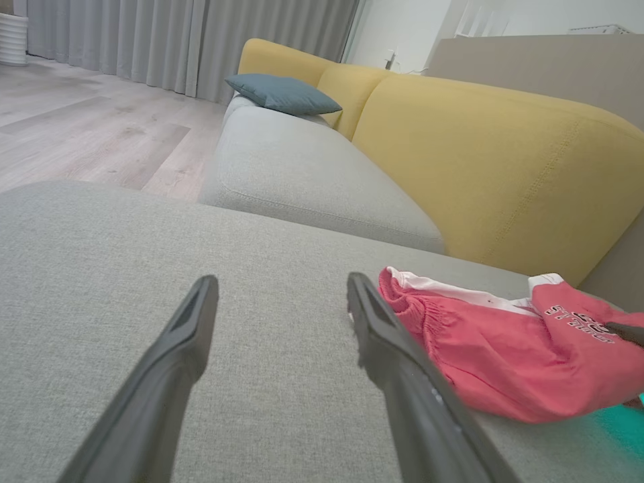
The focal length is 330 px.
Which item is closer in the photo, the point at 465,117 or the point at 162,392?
the point at 162,392

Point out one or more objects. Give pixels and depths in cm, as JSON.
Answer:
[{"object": "yellow backrest", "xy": [495, 162], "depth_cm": 77.0}]

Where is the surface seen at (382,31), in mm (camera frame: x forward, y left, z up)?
(2527, -442, 1557)

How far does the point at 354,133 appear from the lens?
1.674 meters

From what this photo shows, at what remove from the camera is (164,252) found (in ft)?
1.020

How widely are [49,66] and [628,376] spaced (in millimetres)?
4027

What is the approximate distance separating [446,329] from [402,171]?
2.982 ft

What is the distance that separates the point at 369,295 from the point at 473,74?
1.640 m

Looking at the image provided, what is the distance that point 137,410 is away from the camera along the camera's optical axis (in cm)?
5.6

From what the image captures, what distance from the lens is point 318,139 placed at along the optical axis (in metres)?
1.176

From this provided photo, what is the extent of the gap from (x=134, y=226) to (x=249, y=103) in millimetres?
1474

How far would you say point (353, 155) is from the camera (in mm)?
1126

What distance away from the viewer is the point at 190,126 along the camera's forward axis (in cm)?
226.6

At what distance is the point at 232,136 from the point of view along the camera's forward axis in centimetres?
96.2

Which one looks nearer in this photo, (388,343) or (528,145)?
(388,343)

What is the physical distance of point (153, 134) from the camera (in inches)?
72.42

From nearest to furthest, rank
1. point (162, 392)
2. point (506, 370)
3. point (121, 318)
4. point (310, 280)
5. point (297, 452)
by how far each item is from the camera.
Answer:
point (162, 392)
point (297, 452)
point (121, 318)
point (506, 370)
point (310, 280)

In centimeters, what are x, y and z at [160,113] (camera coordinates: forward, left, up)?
(234.9, 120.6, 96.8)
